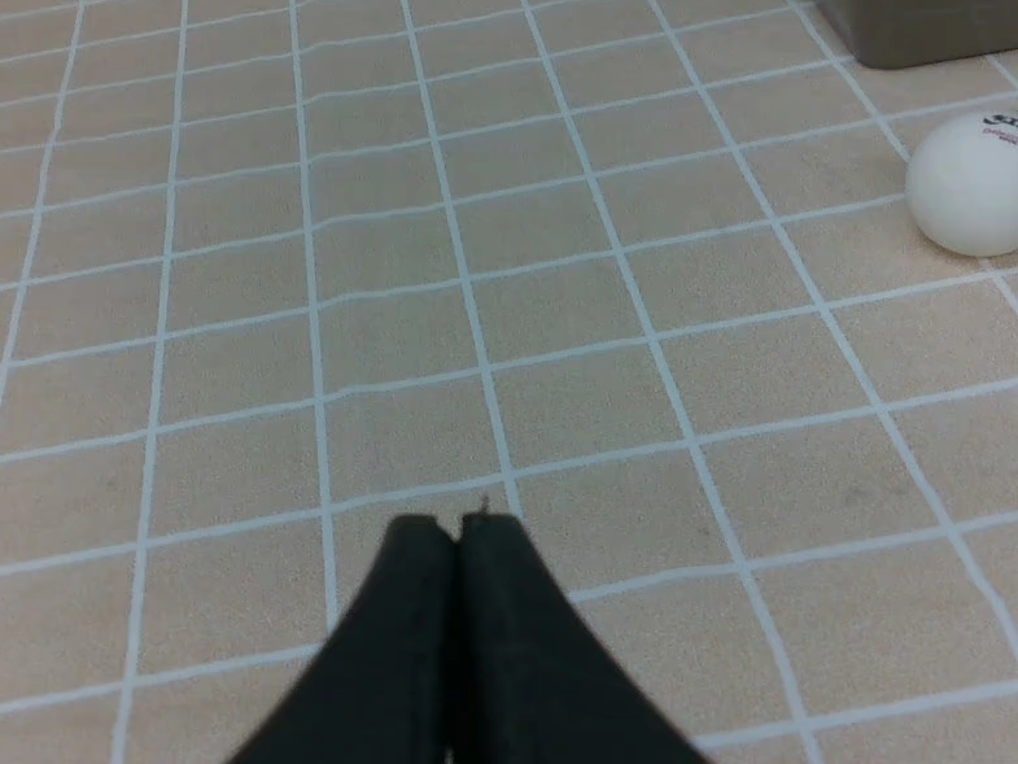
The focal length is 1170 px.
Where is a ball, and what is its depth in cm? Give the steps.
Position in the image: (982, 175)
Endpoints: (985, 112), (985, 256)
Span in pixels = 256 - 112 = 144 px
Actual span: about 3.8 cm
Distance = focal length * actual span / span in pixels = 1170 * 3.8 / 144 = 30.9 cm
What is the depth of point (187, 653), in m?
0.265
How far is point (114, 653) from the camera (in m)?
0.267
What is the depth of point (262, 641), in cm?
26.4
